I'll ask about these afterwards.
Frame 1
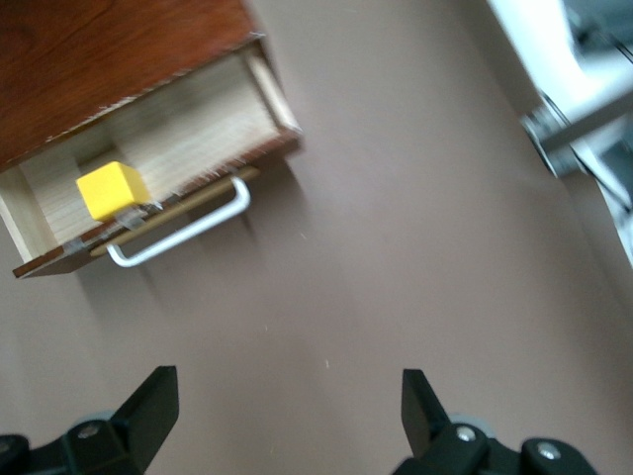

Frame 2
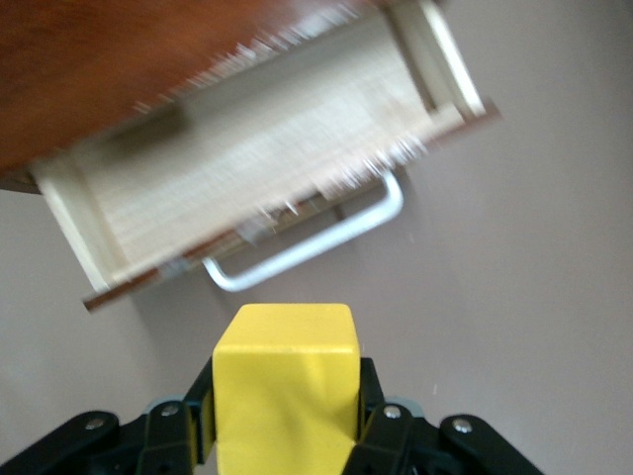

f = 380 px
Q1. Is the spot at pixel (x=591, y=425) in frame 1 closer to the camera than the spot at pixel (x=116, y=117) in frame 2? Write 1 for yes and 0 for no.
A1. 0

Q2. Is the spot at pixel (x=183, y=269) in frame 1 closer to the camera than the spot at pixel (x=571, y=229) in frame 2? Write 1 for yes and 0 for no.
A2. 0

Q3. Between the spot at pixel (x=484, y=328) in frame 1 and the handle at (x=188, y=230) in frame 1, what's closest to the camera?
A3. handle at (x=188, y=230) in frame 1

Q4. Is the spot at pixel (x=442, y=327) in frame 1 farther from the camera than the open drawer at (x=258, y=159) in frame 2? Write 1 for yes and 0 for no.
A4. 1

